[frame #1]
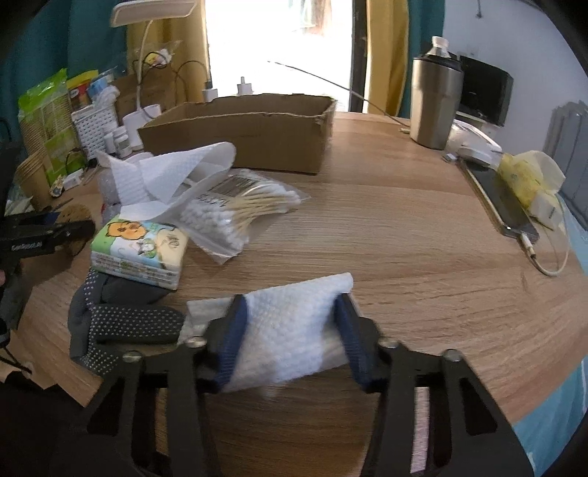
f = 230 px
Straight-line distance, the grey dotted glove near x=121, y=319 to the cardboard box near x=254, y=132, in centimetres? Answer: 20.0
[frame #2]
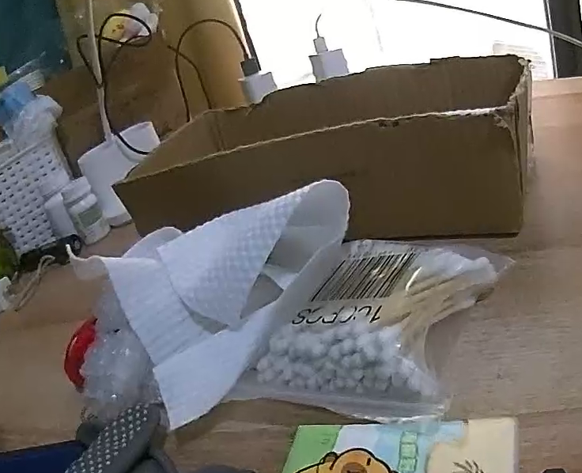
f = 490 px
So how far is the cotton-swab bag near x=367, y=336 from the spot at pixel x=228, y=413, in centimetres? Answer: 7.5
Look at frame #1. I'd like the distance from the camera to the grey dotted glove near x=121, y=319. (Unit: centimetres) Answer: 10.5
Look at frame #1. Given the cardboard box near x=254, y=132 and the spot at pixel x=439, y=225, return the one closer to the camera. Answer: spot at pixel x=439, y=225
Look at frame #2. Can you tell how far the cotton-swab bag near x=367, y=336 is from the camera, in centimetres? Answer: 14.6
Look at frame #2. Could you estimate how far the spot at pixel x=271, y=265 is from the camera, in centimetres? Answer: 17.7
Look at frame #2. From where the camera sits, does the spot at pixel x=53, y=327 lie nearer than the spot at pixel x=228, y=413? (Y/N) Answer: N
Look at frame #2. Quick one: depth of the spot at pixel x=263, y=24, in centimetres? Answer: 193.3
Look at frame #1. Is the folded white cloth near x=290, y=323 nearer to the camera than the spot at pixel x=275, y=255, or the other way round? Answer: folded white cloth near x=290, y=323
